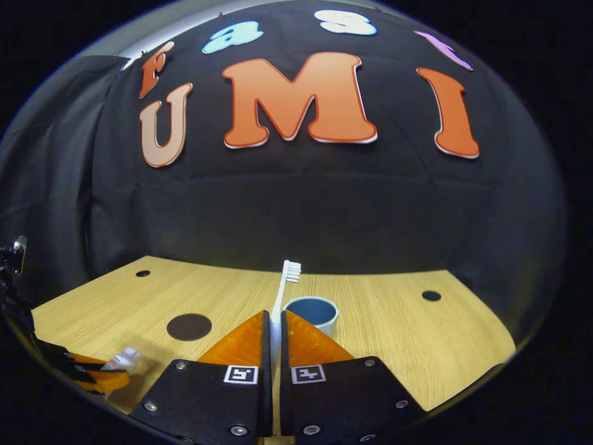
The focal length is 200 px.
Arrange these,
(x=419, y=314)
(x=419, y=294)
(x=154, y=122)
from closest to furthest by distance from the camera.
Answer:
1. (x=419, y=314)
2. (x=419, y=294)
3. (x=154, y=122)

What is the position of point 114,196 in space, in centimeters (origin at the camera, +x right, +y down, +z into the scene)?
(-66.6, -11.8, 49.1)

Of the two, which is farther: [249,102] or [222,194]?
[222,194]

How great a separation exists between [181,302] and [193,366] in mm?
394

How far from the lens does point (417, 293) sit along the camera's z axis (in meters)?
0.383

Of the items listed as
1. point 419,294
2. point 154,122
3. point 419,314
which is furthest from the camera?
point 154,122

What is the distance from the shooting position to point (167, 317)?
29.4 cm

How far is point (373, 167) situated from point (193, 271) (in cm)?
58.8

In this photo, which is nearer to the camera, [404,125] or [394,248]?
[404,125]

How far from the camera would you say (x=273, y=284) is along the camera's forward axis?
18.54 inches

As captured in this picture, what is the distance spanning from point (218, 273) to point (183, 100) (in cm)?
61.5

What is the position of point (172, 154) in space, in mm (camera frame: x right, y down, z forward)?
(-376, -246, 486)

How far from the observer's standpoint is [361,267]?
50.6 centimetres

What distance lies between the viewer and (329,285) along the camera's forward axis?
0.466 meters

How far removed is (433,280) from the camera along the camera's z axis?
425 mm

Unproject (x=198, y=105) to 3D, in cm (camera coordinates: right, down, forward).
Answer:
(-26.3, -38.3, 41.7)

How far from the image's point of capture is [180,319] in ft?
0.979

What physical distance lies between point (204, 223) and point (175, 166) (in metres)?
0.227

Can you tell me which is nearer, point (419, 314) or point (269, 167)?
point (419, 314)

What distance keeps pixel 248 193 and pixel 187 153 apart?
239mm

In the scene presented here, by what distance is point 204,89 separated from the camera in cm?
39.4

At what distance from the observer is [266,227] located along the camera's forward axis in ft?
1.688

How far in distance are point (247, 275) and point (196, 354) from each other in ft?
1.016
